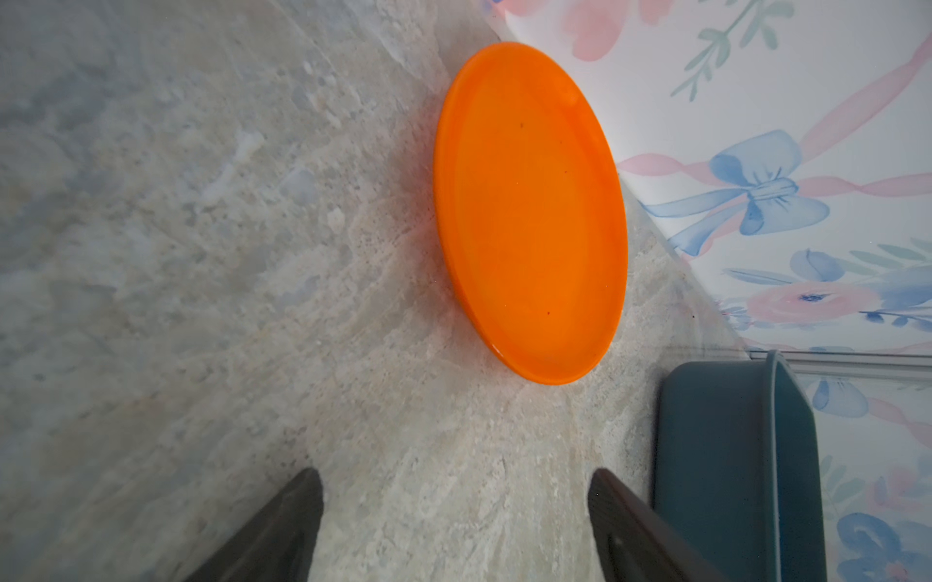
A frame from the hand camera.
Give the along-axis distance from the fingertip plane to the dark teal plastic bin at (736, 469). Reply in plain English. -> Looking down the gripper's axis, the fingertips are behind the dark teal plastic bin at (736, 469) by 7.3 cm.
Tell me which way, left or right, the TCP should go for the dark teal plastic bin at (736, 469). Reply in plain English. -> Relative to the gripper, the dark teal plastic bin at (736, 469) is on the right.
